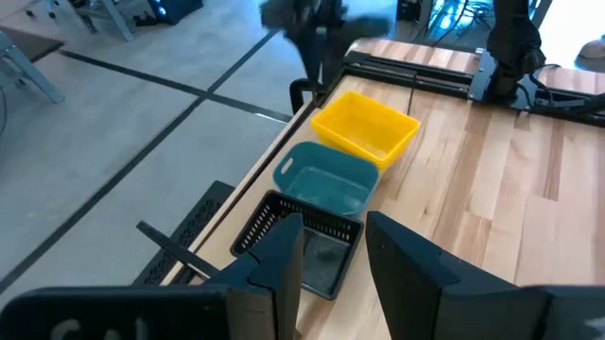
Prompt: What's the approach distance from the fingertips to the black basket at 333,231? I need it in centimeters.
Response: 31.2 cm

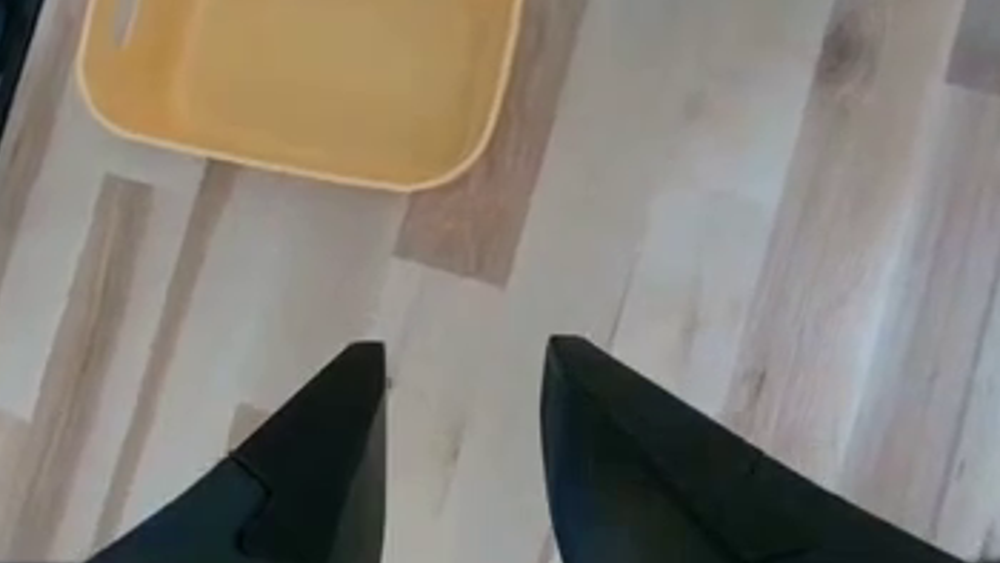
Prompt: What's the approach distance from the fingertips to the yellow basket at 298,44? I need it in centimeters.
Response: 29.3 cm

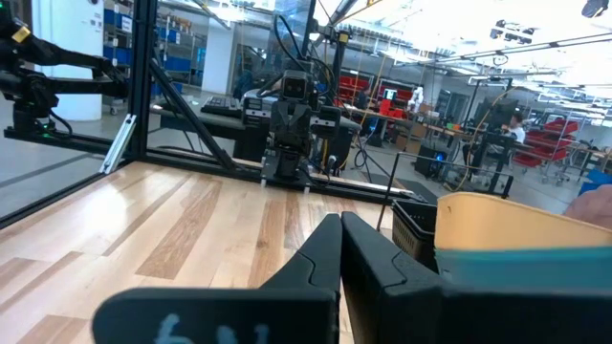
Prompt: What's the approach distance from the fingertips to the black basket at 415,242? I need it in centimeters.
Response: 24.8 cm

